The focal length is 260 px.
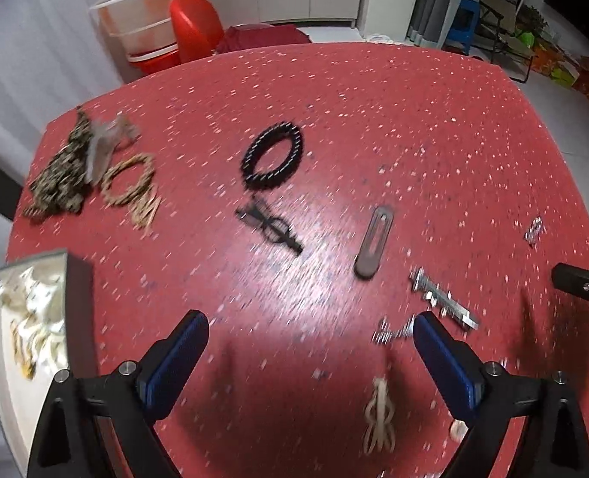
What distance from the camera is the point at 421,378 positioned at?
0.467ft

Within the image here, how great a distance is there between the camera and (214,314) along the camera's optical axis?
162 mm

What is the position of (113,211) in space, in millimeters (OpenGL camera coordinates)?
(-158, 23, -192)

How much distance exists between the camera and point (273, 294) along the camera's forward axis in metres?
0.17

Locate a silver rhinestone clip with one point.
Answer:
[442,298]

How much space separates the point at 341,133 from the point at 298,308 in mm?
145

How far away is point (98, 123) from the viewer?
0.20m

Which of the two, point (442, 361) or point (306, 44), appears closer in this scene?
point (442, 361)

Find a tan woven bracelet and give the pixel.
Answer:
[129, 186]

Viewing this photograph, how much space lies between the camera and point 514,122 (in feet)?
0.73

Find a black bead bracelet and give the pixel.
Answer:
[273, 157]

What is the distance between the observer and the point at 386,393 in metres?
0.14

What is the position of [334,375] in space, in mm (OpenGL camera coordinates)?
(24, -84, -147)

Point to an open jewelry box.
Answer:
(28,332)

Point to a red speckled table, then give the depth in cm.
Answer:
[393,126], 21.3 cm

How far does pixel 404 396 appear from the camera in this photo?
0.14 metres

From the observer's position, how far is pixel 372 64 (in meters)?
0.25

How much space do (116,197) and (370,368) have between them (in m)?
0.23

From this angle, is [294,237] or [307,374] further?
[294,237]

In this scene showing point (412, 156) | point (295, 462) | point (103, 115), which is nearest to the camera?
point (295, 462)

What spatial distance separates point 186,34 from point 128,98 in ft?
1.15

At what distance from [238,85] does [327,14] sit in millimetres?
1434

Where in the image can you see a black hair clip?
(270, 226)
